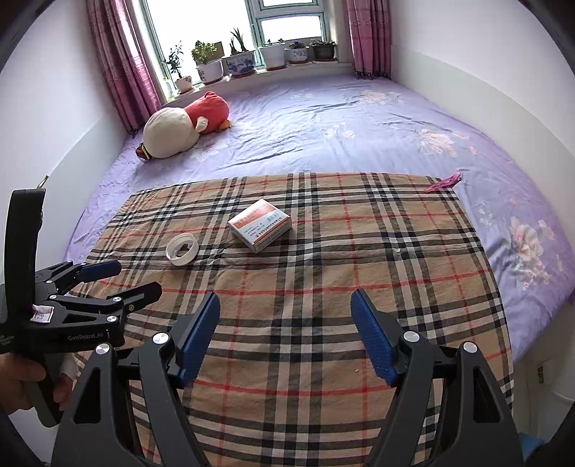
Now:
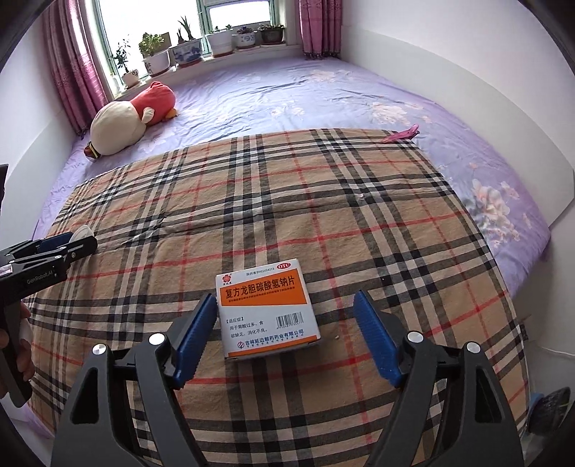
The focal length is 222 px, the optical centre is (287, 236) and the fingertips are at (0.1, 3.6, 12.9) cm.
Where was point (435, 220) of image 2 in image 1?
[458, 278]
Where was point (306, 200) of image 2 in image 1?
[351, 251]
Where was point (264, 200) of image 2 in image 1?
[315, 247]
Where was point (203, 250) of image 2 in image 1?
[259, 285]
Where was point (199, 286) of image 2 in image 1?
[253, 316]
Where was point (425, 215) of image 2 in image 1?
[450, 272]
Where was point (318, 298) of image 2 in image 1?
[348, 338]
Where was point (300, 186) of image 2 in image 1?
[347, 237]
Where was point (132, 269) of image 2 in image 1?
[192, 291]
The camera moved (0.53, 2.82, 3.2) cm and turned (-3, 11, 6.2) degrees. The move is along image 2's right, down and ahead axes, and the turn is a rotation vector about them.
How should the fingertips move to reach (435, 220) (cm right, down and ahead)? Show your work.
In image 1: (458, 278)
Lens distortion: too large to triangulate
Estimated depth ≈ 15.9 cm
Right of the camera ≈ 12.7 cm
Down from the camera ≈ -1.3 cm
Offset = (right, down, depth) - fingertips = (12.7, -1.3, 15.9) - (0.1, 3.6, 12.9) = (12.6, -4.9, 3.0) cm
Would closing now pinch that exact spot? no
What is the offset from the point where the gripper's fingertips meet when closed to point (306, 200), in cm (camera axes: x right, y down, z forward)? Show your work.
In image 1: (351, 251)
Lens distortion: small
With the camera's turn undone = (351, 251) rotated by (3, -11, -6.2) degrees = (307, 235)
Disparity in y = 235 - 200 = 35 px
Pixels from centre = 235 - 236 = -1 px
Depth = (focal length * move down - pixels from centre * move ahead) / disparity = (222 * 2.82 - (-1) * 3.2) / 35 = (626.04 - (-3.2)) / 35 = 629.24 / 35 = 18.0 cm
Right of the camera = (x - centre x) * depth / focal length = (306 - 287) * 18.0 / 222 = 1.5 cm
Down from the camera = (y - centre y) * depth / focal length = (200 - 236) * 18.0 / 222 = -2.9 cm
Offset = (right, down, depth) - fingertips = (1.5, -2.9, 18.0) - (0.1, 3.6, 12.9) = (1.4, -6.5, 5.1) cm
Would closing now pinch that exact spot? no
